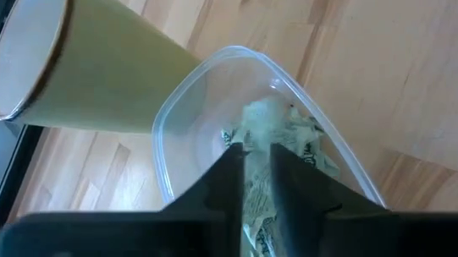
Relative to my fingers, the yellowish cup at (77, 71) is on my left.
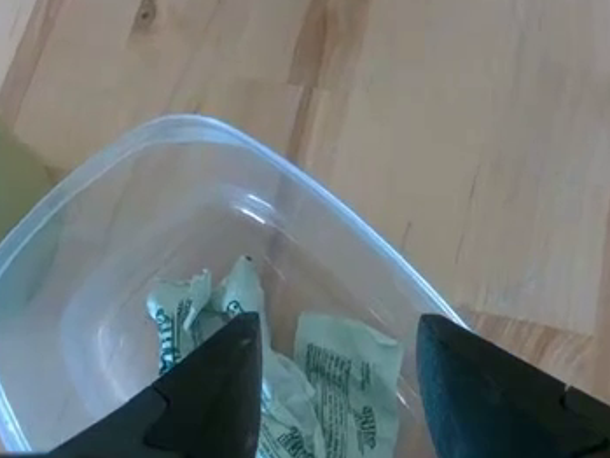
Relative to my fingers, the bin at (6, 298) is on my left.
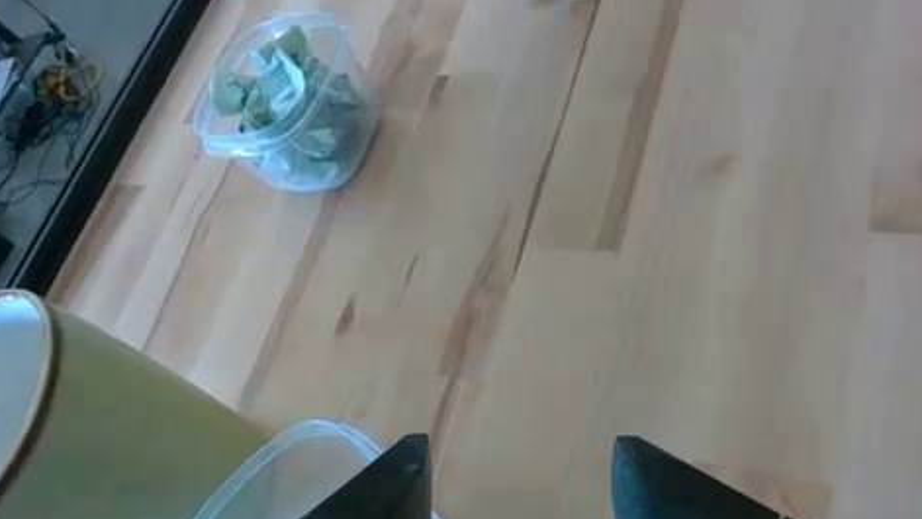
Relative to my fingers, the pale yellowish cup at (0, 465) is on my left.
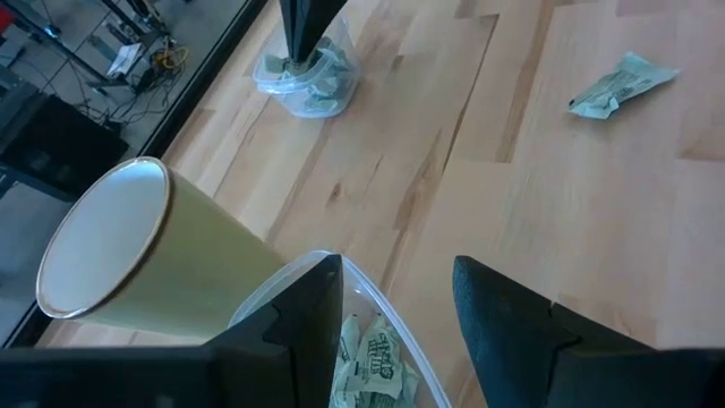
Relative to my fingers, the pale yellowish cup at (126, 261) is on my left.
